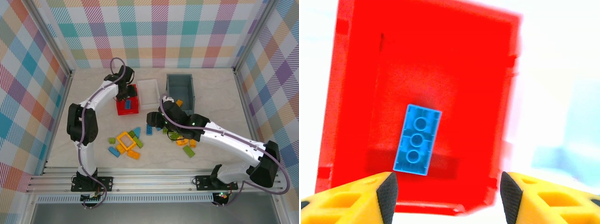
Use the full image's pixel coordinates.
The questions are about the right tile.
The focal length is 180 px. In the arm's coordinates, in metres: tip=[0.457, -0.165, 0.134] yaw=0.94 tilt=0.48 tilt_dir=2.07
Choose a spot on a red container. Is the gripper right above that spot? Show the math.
Red container: at (357, 93)
Going straight down, the gripper lands at: (429, 147)
Error right in the picture ≈ -0.056 m
Error up in the picture ≈ 0.050 m
Picture right, in the arm's axes = (cos(yaw), sin(yaw)) = (cos(0.94), sin(0.94)) = (0.590, 0.808)
Picture up, in the arm's axes = (-sin(yaw), cos(yaw)) = (-0.808, 0.590)
Move = error right · picture right + error up · picture up = -0.056 · (0.590, 0.808) + 0.050 · (-0.808, 0.590) = (-0.073, -0.016) m
New position = tip + move = (0.457, -0.165) + (-0.073, -0.016) = (0.384, -0.181) m
Distance to move = √((-0.073)² + (-0.016)²) = 0.075 m
Lined up (within 0.02 m)? 0.075 ≥ 0.02, so no
